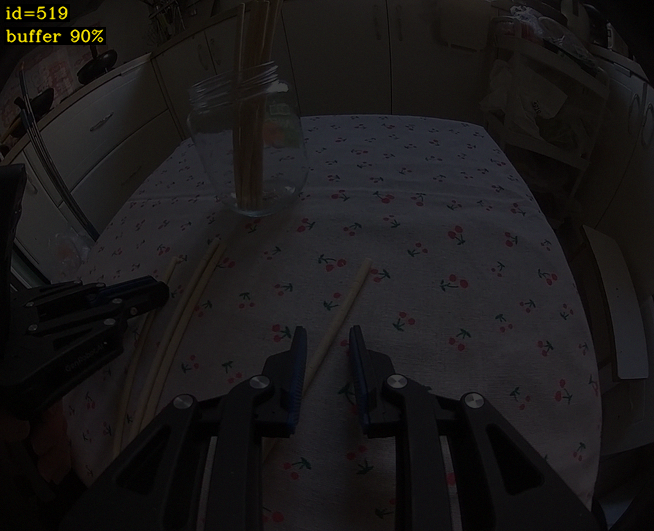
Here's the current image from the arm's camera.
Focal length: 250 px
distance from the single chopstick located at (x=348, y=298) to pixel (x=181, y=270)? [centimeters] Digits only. 13.5
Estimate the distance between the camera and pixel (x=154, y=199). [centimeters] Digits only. 25.4
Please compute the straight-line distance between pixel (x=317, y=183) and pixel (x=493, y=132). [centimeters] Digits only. 72.4
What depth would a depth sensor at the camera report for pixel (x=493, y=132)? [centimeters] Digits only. 56.7
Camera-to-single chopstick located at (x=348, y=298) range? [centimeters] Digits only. 14.7
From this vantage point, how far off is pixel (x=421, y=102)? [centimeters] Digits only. 70.6
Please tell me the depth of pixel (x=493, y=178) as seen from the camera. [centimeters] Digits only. 20.0
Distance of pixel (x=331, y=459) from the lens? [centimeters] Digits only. 9.3
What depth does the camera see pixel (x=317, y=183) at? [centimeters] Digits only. 22.1
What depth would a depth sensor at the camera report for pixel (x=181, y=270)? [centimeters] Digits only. 17.8
